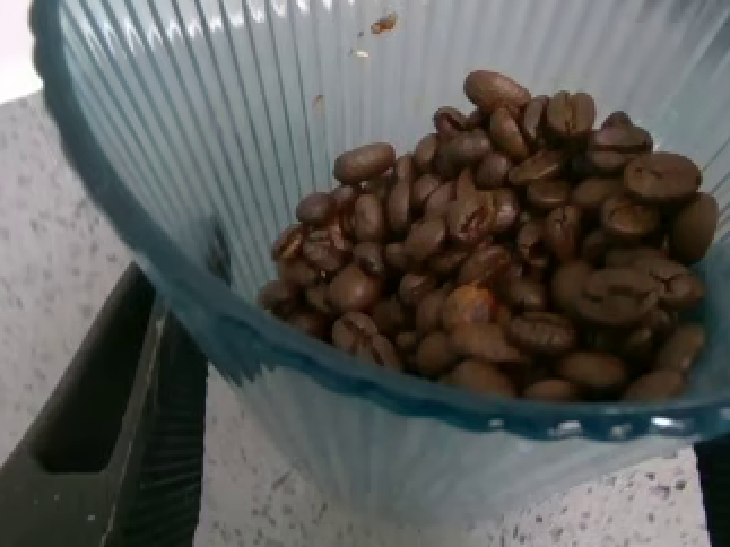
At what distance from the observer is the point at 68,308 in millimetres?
231

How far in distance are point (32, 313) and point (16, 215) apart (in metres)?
0.039

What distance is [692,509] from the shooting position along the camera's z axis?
0.654ft

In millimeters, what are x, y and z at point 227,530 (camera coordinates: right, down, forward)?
(-38, 70, 199)

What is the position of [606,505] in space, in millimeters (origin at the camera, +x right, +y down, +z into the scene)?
(67, 64, 200)

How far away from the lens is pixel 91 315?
230mm

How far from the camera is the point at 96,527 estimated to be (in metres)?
0.071

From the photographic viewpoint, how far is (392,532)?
0.197 m

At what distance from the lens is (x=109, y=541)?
0.071 meters

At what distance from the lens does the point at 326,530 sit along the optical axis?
19.8 centimetres

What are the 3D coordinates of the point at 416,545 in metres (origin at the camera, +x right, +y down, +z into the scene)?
(0.014, 0.074, 0.196)

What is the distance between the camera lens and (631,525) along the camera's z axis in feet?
0.649

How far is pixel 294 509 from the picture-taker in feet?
0.659

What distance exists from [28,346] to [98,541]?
0.173m
